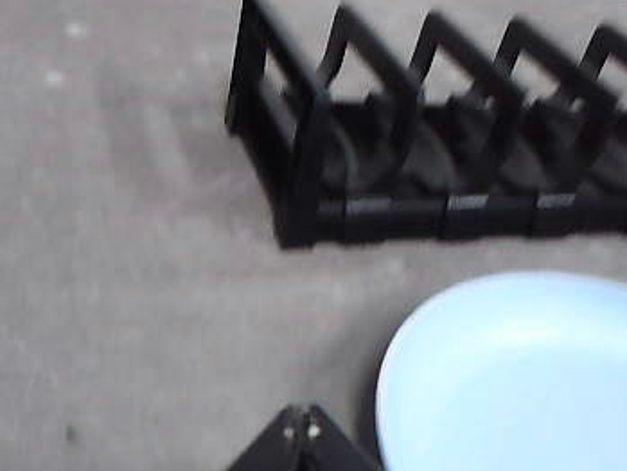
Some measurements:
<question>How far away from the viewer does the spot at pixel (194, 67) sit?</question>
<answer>It's 51.3 centimetres away.</answer>
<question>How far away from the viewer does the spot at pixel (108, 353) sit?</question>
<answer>It's 29.7 centimetres away.</answer>
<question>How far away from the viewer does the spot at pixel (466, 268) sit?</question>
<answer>It's 39.2 centimetres away.</answer>
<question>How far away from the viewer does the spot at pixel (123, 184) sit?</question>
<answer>It's 38.9 centimetres away.</answer>
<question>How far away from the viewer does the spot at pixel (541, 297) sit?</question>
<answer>It's 34.4 centimetres away.</answer>
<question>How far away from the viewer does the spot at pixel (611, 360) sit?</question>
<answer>It's 34.1 centimetres away.</answer>
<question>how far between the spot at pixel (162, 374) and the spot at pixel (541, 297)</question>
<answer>I get 16.1 centimetres.</answer>
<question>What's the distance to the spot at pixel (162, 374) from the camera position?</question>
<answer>That's 29.4 centimetres.</answer>
